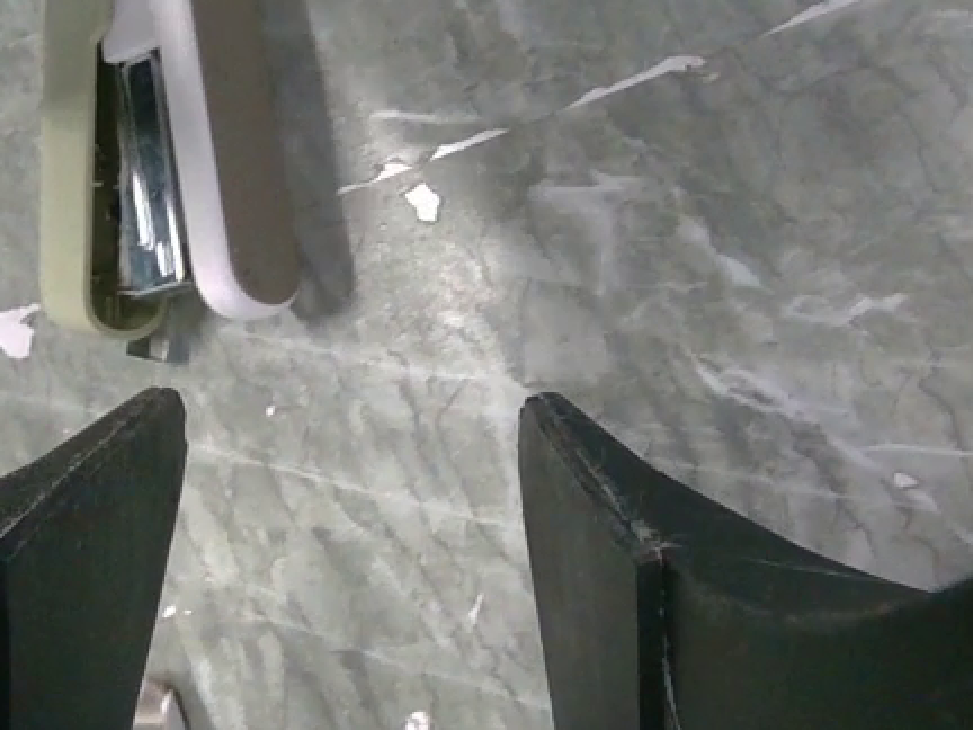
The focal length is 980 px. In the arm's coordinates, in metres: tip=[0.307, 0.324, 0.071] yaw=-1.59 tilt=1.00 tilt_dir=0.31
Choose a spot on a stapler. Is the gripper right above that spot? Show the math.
Stapler: pixel (167, 183)
Where the gripper would land: (493, 397)
Error right in the picture: about -0.063 m
Error up in the picture: about 0.045 m
Picture right, in the arm's axes = (cos(yaw), sin(yaw)) = (cos(-1.59), sin(-1.59)) = (-0.019, -1.000)
Picture up, in the arm's axes = (-sin(yaw), cos(yaw)) = (1.000, -0.019)
Move = error right * picture right + error up * picture up = -0.063 * (-0.019, -1.000) + 0.045 * (1.000, -0.019) = (0.046, 0.062) m
Goal = tip + move = (0.307, 0.324) + (0.046, 0.062) = (0.353, 0.386) m
Length of the move = sqrt(0.046^2 + 0.062^2) = 0.077 m
Lined up (within 0.02 m)? 0.077 >= 0.02, so no
